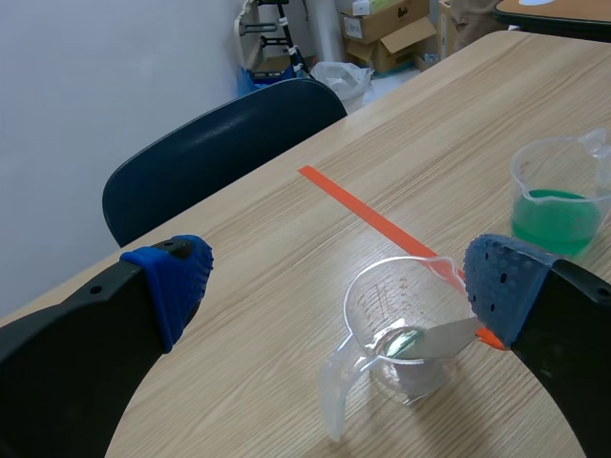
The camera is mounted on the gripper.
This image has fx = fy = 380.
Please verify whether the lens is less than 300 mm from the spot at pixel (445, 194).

No

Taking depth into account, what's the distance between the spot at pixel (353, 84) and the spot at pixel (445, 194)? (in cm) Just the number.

190.4

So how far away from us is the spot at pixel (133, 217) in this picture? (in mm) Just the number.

559

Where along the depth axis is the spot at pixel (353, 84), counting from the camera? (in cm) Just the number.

217.3

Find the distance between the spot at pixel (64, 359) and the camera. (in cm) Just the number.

6.9

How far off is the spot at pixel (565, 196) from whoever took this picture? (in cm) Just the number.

37.6

